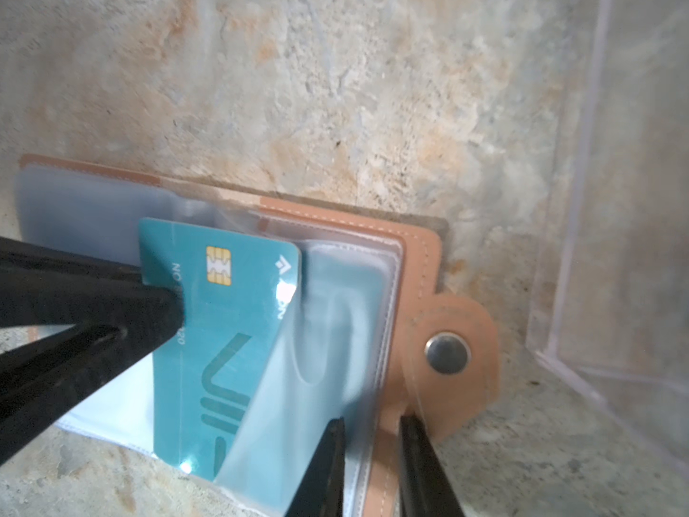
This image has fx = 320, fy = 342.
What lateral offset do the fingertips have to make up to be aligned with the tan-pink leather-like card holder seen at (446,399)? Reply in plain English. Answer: About 0.8 inches right.
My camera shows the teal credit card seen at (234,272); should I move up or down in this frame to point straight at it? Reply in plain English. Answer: Up, in its own frame.
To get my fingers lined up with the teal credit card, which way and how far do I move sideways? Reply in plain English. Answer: About 1.8 inches left.
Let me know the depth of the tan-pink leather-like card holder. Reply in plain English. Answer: That's 3.8 inches.
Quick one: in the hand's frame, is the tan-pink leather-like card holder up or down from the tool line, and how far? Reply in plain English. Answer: Should be 0.3 inches up.
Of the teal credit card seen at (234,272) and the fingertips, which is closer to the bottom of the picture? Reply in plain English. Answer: The fingertips are nearer the bottom of the picture than the teal credit card seen at (234,272).
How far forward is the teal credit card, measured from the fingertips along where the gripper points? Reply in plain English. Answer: Close to 1.1 inches.
